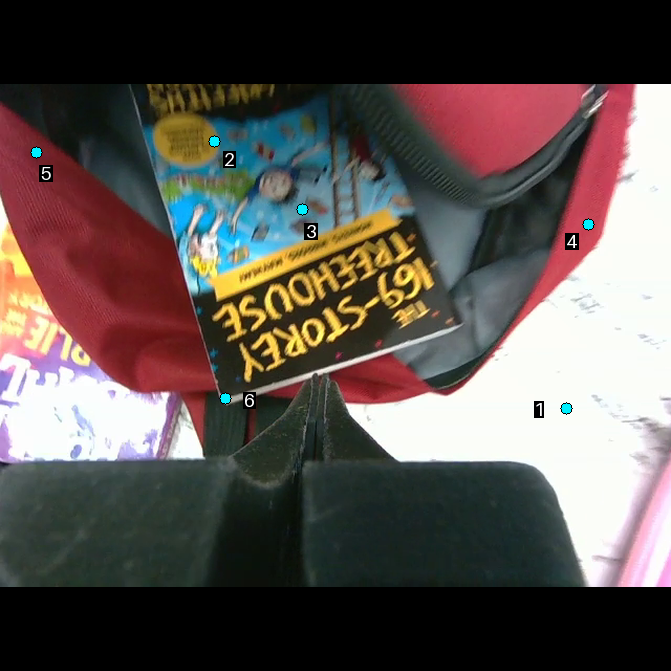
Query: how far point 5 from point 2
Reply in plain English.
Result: Straight-line distance, point 5 to point 2: 8.1 cm.
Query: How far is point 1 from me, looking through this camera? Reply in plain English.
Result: The camera sees point 1 at a depth of 24.3 cm.
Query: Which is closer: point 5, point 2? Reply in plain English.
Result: Between point 5 and point 2, the one more in the foreground is point 5.
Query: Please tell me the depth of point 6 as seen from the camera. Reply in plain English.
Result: Point 6 sits 18.2 cm from the camera.
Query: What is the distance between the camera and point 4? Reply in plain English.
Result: The z-distance from the camera to point 4 is 21.6 cm.
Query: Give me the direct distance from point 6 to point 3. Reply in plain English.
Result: From point 6 to point 3 it is 10.4 cm.
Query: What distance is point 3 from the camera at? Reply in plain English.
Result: The depth of point 3 is 21.5 cm.
